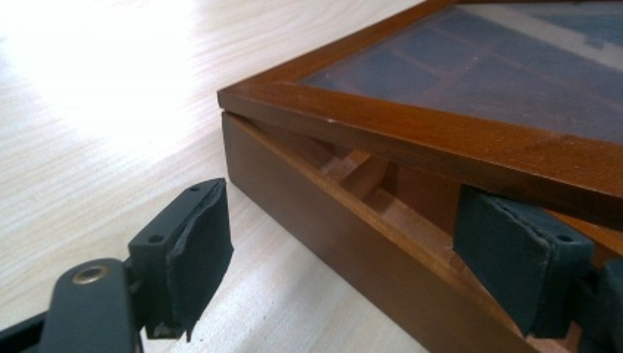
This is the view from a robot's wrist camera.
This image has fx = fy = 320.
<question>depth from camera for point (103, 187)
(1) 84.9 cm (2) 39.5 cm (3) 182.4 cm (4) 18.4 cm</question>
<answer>4</answer>
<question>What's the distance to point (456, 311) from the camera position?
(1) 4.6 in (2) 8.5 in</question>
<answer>1</answer>
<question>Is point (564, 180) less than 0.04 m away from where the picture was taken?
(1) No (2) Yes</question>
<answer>1</answer>
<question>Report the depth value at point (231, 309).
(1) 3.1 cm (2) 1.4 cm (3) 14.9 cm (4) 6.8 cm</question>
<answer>3</answer>
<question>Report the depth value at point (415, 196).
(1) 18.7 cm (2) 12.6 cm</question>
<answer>1</answer>
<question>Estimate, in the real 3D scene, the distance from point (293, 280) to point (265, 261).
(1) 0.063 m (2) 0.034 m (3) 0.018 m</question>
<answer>3</answer>
